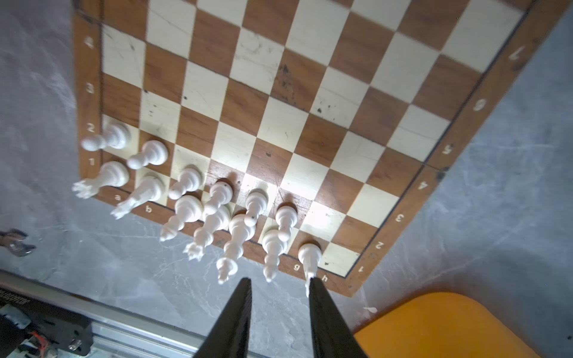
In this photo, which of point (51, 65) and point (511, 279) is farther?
point (511, 279)

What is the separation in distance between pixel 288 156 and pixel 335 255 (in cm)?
8.5

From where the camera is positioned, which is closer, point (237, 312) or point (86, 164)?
point (237, 312)

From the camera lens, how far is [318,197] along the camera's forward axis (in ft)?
0.462

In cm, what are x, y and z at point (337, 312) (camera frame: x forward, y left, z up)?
(7.1, -2.1, -4.6)

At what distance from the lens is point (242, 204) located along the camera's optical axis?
0.150 metres

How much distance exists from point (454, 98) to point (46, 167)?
311 millimetres

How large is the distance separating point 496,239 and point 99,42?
30.3cm

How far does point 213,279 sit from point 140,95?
16.8 centimetres

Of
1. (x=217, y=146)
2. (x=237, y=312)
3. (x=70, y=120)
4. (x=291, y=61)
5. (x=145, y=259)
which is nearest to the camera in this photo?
(x=237, y=312)

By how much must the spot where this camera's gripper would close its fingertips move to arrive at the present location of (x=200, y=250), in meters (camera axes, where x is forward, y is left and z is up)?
(0.025, 0.046, 0.008)

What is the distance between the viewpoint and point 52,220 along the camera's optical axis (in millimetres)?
199

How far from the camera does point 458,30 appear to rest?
100mm

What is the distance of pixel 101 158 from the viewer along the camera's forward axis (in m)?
0.148

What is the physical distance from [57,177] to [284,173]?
0.679 feet

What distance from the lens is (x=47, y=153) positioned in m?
0.171

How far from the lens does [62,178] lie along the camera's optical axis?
179mm

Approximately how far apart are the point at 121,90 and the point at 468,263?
0.286 metres

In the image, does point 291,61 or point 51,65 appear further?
point 51,65

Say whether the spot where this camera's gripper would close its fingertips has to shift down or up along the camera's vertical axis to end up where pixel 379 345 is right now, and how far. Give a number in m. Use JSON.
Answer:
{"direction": "down", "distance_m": 0.090}

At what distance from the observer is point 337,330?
63mm

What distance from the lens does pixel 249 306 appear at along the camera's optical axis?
8.8cm

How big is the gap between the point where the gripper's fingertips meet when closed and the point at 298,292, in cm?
12.2

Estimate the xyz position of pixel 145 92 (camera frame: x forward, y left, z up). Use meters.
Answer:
(0.127, 0.085, 0.048)

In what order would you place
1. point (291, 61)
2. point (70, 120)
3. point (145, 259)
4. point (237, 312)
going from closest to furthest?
point (237, 312), point (291, 61), point (70, 120), point (145, 259)

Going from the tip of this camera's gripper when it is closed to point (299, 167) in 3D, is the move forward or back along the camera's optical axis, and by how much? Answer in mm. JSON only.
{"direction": "forward", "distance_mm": 40}

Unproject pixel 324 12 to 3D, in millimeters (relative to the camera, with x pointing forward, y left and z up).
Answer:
(103, -23, 77)
